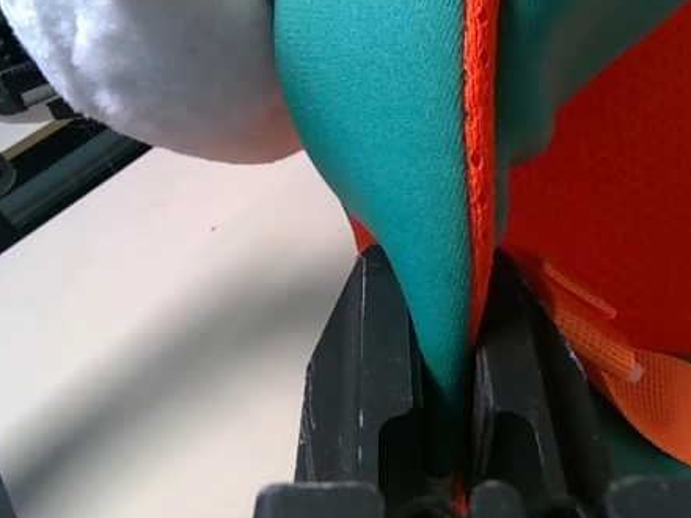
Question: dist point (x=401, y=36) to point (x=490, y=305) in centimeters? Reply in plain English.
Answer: roughly 4 cm

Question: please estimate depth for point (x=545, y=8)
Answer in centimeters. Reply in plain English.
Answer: Estimated at 8 cm.

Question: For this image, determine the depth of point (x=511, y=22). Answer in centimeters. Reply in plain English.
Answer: About 8 cm from the camera.

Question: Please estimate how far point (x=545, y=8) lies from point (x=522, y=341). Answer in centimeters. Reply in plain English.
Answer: The distance is about 5 cm.

